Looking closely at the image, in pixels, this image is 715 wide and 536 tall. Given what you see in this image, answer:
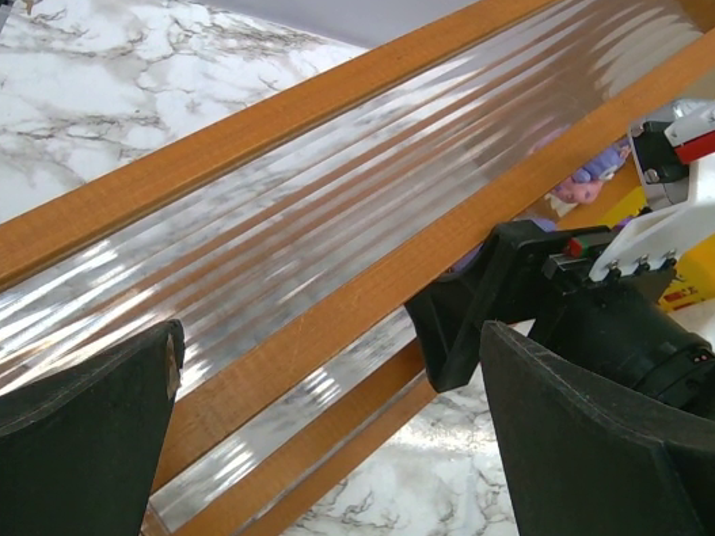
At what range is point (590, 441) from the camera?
82 mm

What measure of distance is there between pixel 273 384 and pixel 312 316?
29 millimetres

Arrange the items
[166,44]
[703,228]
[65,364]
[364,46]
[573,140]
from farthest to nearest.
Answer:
[364,46]
[166,44]
[573,140]
[703,228]
[65,364]

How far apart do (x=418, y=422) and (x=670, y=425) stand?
43.8 centimetres

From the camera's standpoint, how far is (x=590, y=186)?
408 millimetres

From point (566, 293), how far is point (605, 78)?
0.158 meters

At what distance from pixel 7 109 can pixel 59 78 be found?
0.187ft

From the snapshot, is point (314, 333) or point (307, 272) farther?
point (307, 272)

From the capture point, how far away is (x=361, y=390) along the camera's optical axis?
33.2 cm

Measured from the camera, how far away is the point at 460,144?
0.851ft

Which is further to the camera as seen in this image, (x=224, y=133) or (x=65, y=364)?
(x=224, y=133)

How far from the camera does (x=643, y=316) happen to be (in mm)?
226

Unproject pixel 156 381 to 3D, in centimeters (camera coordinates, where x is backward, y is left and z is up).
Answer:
(-13.1, 5.0, -2.8)

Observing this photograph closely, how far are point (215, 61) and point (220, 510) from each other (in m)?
0.462

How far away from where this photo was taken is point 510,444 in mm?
124

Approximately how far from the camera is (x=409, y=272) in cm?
21.4

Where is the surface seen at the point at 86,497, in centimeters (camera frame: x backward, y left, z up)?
(-9.7, 5.0, -4.2)

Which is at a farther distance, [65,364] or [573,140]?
[573,140]

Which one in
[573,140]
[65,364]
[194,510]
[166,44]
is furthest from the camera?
[166,44]

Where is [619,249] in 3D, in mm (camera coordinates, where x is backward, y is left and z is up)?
(-219, -108, 8)

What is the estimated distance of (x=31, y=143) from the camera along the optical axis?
1.594 ft

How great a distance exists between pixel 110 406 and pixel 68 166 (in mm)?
456

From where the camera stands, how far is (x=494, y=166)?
0.852 feet
